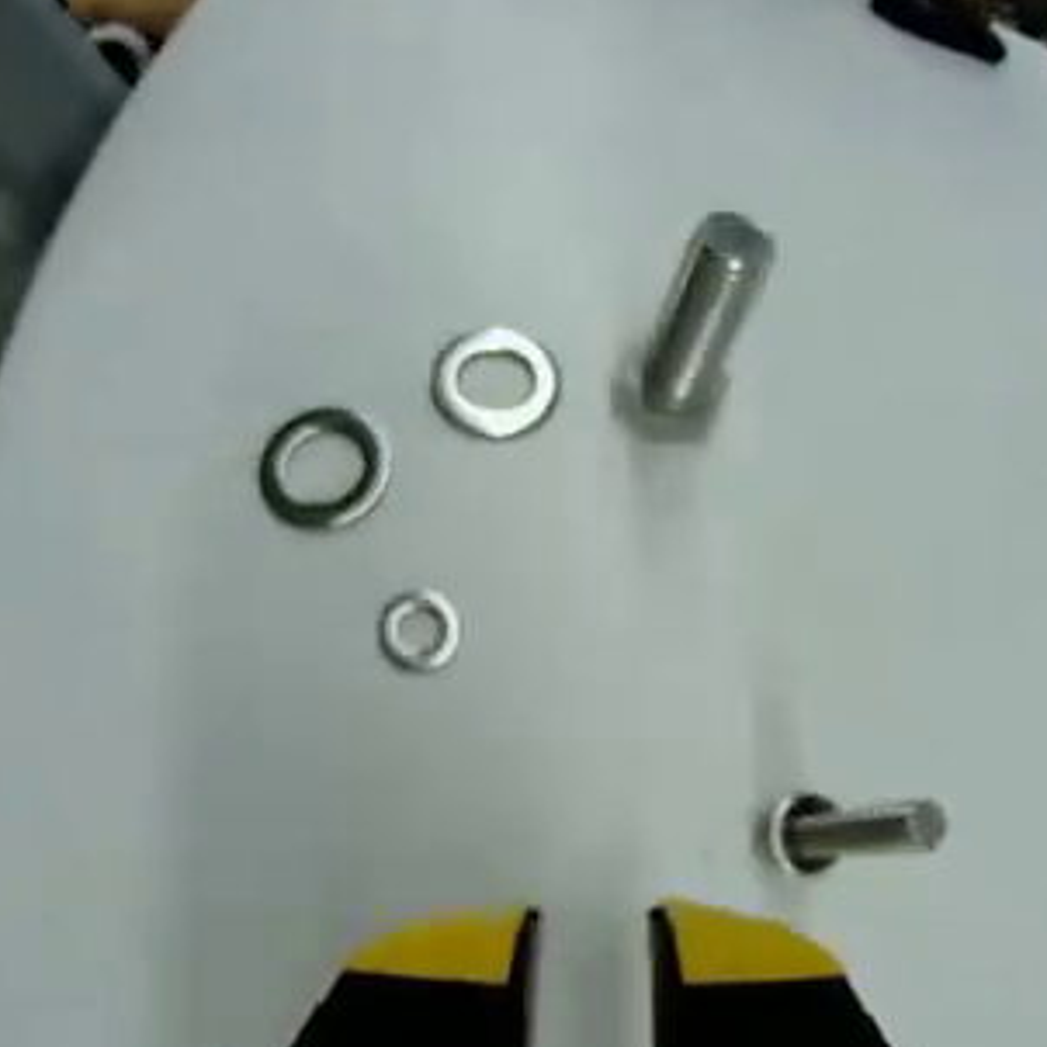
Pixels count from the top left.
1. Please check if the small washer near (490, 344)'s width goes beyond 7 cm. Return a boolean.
False
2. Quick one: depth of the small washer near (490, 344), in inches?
7.9 in
